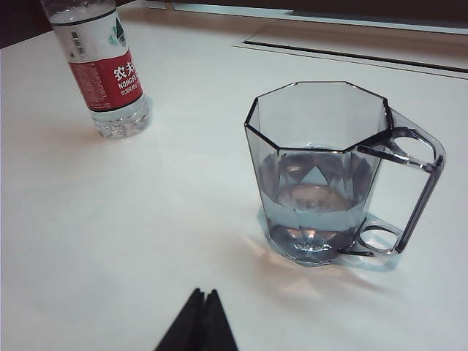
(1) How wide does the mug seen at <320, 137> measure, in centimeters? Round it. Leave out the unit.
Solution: 10
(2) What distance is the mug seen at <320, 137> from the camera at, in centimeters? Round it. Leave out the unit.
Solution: 24
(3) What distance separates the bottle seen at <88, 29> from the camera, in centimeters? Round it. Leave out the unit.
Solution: 31
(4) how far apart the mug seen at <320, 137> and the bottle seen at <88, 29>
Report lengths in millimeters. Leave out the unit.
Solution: 237
